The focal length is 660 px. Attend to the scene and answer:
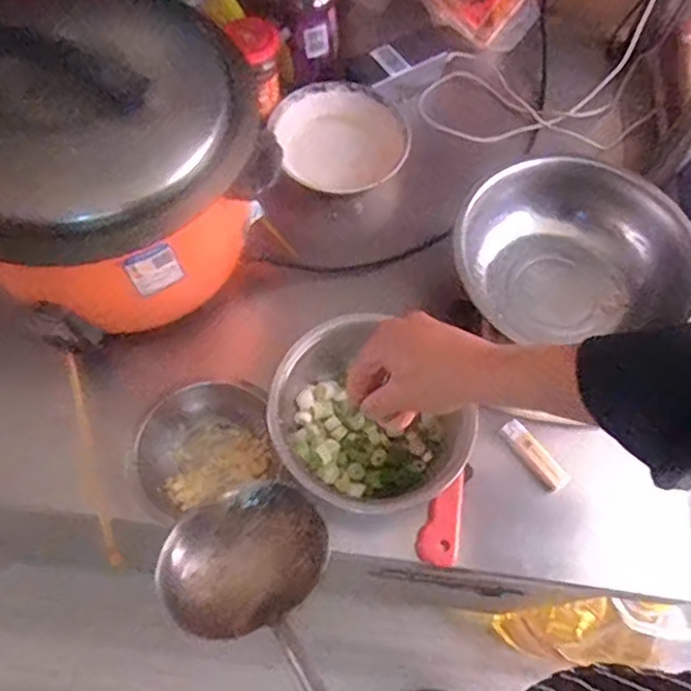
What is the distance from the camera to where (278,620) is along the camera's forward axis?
1.663ft

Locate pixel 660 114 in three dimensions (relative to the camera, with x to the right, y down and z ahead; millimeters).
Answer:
(419, -306, 873)

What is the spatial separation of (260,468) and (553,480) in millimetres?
298

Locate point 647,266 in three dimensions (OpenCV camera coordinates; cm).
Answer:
(32.1, -8.4, 69.8)

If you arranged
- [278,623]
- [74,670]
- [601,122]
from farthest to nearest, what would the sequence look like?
[74,670], [601,122], [278,623]

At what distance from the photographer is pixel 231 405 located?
2.101 feet

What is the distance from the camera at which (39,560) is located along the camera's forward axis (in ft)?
4.309

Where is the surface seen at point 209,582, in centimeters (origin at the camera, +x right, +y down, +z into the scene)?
(-10.5, 18.3, 50.9)

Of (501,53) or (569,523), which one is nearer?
(569,523)

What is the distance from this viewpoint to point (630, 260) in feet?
2.299

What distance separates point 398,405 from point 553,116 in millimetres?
528

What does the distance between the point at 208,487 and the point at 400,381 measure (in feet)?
0.772

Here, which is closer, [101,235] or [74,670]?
[101,235]

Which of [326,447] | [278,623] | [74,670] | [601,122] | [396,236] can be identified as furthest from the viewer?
[74,670]

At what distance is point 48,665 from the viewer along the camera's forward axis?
130.4cm

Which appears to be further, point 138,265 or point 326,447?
point 326,447

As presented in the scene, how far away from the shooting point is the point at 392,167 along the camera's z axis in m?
0.802

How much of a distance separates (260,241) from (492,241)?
257mm

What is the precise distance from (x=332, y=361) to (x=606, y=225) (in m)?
0.327

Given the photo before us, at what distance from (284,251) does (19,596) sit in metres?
1.006

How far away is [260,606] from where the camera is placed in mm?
508

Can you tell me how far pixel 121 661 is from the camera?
4.311 ft

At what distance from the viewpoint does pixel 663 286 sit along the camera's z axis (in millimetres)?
694
